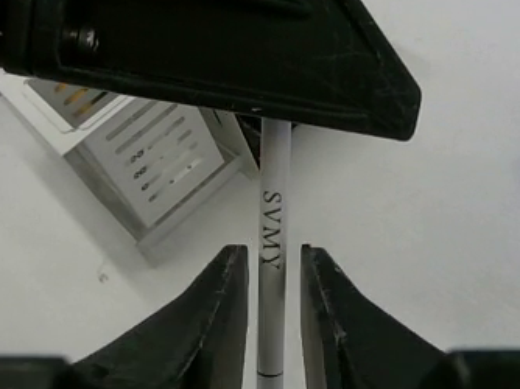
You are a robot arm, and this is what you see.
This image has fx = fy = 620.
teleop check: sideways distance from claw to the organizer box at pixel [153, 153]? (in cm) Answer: Left by 7.8 centimeters.
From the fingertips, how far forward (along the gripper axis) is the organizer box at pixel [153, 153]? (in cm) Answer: About 18.8 centimeters.
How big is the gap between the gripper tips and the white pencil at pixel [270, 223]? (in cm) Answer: About 0.9 centimeters.
